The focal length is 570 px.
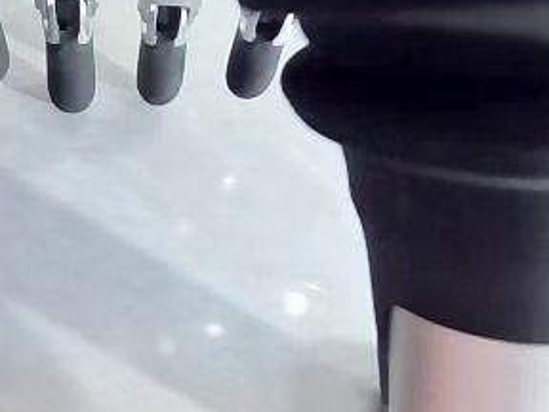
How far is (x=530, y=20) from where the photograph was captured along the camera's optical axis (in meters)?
0.051

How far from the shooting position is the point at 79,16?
0.431 feet

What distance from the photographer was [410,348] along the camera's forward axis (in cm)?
7.6

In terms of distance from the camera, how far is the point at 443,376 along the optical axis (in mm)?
74

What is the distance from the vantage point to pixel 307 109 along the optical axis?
0.065 m

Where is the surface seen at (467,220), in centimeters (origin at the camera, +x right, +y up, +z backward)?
(1.9, -0.1, -6.1)

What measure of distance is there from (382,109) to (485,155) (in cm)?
1.0

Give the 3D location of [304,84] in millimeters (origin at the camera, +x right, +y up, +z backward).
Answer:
(3, 13, -64)

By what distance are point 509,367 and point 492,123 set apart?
0.091 feet

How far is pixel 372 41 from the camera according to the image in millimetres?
57

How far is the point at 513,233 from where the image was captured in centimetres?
5.9

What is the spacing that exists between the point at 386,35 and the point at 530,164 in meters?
0.017

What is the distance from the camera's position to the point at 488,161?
2.16 inches

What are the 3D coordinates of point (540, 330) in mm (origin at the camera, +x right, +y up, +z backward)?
(26, -12, -62)

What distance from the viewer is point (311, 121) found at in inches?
2.54
